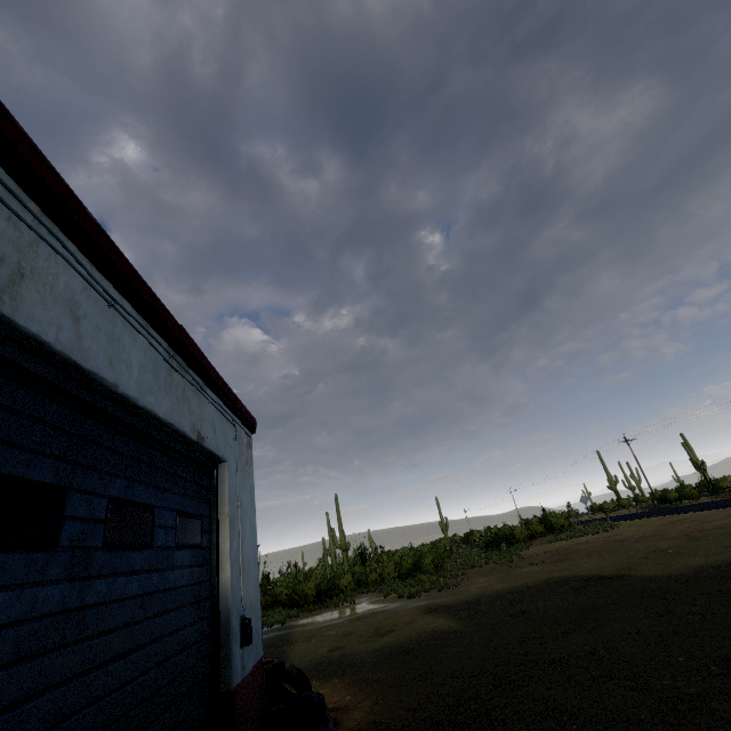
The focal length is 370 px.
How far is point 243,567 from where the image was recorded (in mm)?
4809

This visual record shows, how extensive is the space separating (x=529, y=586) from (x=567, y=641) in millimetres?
7258

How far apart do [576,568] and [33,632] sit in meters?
17.1

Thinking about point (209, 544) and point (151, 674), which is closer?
point (151, 674)

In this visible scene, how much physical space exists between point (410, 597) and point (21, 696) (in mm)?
17371

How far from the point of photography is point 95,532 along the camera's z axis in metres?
2.42

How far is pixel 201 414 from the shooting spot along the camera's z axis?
4195mm

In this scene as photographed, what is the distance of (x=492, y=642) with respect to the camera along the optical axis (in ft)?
23.9

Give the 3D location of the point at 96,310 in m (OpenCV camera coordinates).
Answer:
(-1.87, -0.38, 2.54)

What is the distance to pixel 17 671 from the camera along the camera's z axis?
68.7 inches

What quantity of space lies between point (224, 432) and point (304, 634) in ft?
39.6

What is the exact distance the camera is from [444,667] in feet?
20.6

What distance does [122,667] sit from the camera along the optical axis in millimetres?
2467

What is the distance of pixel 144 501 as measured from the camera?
10.0 ft

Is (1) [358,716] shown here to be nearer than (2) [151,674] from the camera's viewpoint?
No

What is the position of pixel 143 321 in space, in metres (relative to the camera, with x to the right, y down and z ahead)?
(-1.93, -0.38, 3.18)

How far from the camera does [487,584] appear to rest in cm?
1555

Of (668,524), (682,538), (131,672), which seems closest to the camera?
(131,672)

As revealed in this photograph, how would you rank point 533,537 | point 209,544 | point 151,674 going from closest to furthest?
point 151,674
point 209,544
point 533,537

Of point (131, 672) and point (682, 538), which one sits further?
point (682, 538)

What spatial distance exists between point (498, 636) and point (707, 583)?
15.9 ft

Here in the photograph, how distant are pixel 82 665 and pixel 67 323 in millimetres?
2015

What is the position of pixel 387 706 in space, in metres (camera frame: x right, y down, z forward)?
(0.31, 4.77, 5.12)
